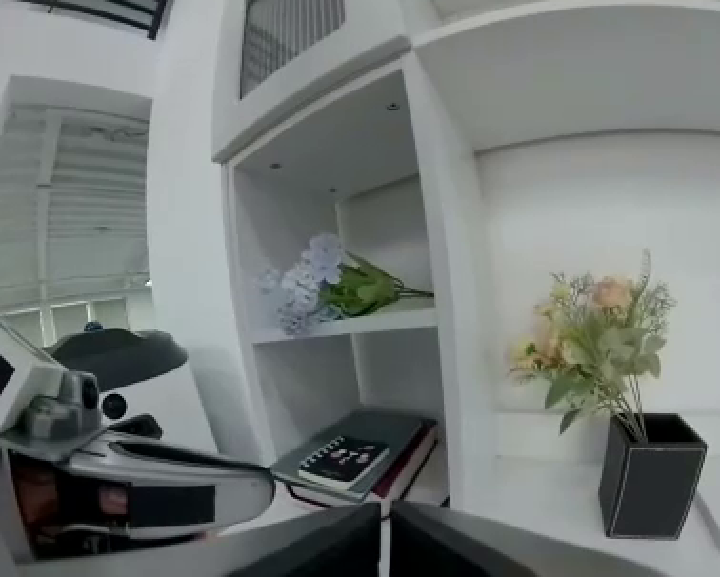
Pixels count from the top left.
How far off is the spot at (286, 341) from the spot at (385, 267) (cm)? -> 22.0 centimeters
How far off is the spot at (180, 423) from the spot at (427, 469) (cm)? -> 59.9 centimeters
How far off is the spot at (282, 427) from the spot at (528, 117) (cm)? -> 55.1 centimeters
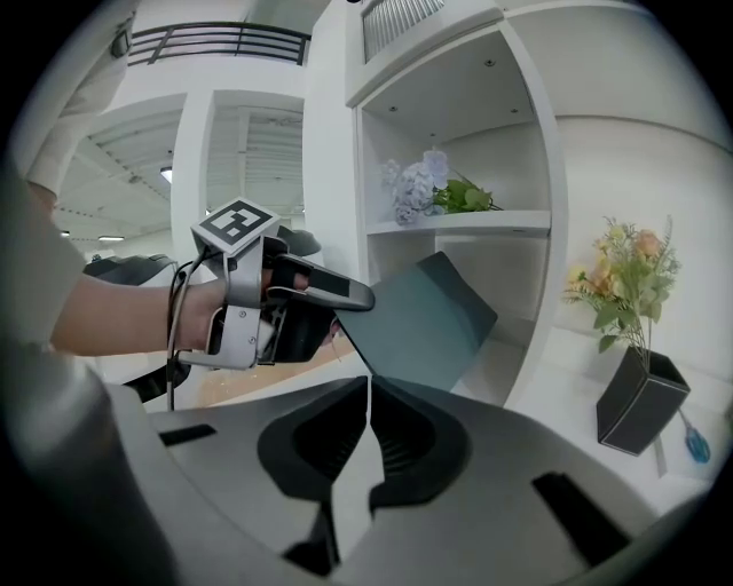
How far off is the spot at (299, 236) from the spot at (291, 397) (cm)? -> 66.8 centimeters
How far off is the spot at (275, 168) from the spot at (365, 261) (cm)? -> 359.6 centimeters
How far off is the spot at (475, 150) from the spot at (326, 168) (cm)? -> 85.9 centimeters
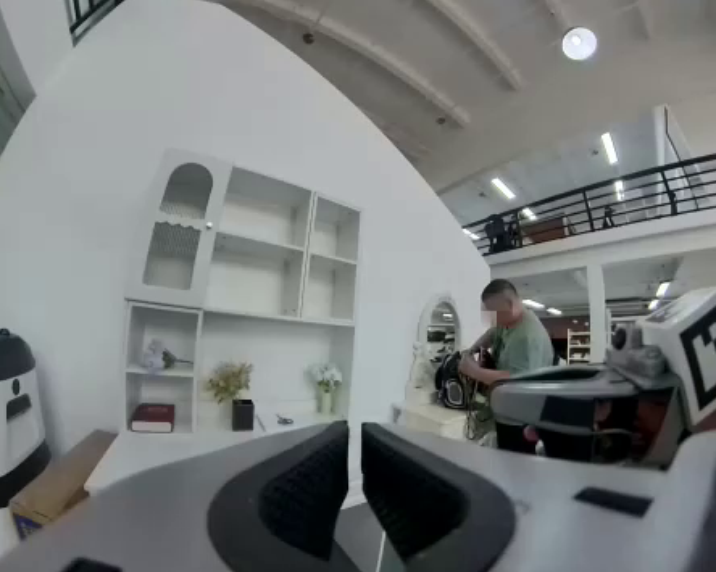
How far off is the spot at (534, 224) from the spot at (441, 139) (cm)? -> 279.8 centimeters
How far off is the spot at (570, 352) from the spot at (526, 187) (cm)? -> 420.0 centimeters
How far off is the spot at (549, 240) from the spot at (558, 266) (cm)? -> 53.1 centimeters
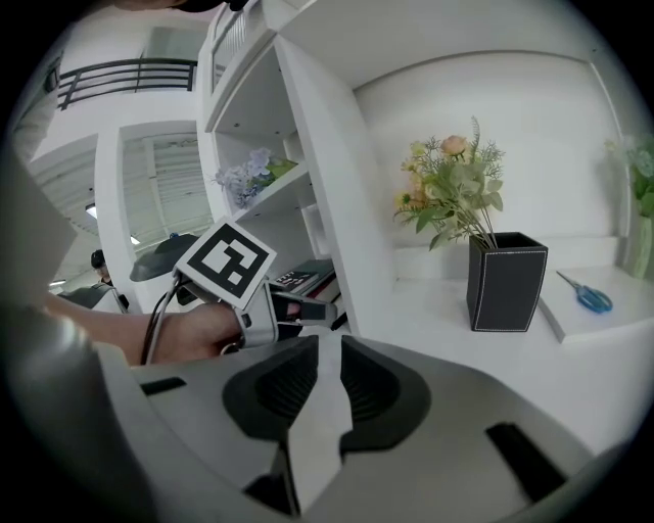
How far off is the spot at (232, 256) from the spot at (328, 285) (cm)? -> 21.8 centimeters
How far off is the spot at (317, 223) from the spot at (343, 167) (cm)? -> 30.0 centimeters
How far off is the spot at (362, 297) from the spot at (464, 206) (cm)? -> 21.8 centimeters
